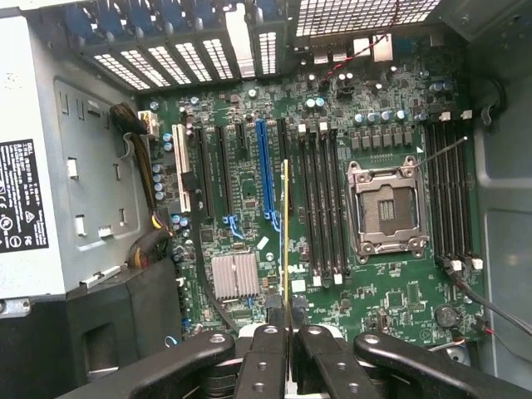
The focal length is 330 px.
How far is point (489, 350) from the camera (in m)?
0.331
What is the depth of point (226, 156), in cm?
32.6
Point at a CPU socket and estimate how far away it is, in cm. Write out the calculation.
Pixel: (386, 197)
Endpoints: (382, 169), (391, 252)
Apparent size = √((391 − 382)² + (252 − 169)²) = 83 px
True size ≈ 8.3 cm
Distance = focal length × true size ÷ apparent size = 330 × 8.3 ÷ 83 = 33.0 cm
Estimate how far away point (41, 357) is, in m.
0.192
